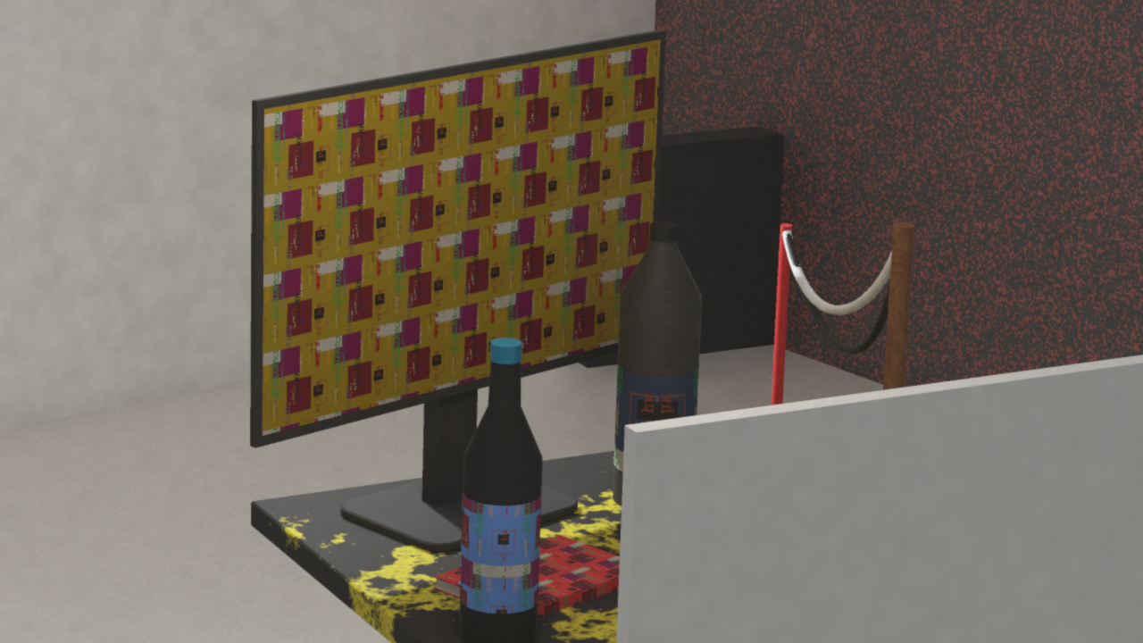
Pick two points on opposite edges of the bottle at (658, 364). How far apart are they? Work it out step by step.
True size ~ 8.6 cm
Endpoints: (618, 362), (698, 366)
Apparent size = sqrt((698 - 618)**2 + (366 - 362)**2) = 80 px
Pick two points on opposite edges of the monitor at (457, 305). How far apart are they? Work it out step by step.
True size ~ 50.4 cm
Endpoints: (456, 549), (458, 64)
Apparent size = sqrt((458 - 456)**2 + (549 - 64)**2) = 485 px
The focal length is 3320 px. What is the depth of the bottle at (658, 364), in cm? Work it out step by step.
Depth = focal length * true size / apparent size = 3320 * 8.6 / 80 = 356.9 cm
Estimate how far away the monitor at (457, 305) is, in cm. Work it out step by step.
Depth = focal length * true size / apparent size = 3320 * 50.4 / 485 = 345.0 cm
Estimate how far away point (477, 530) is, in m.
3.175
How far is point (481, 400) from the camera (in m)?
6.357
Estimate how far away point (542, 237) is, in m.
3.567
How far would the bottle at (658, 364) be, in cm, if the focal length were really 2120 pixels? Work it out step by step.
Depth = focal length * true size / apparent size = 2120 * 8.6 / 80 = 227.9 cm
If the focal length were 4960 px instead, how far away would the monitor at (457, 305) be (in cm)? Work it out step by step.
Depth = focal length * true size / apparent size = 4960 * 50.4 / 485 = 515.4 cm
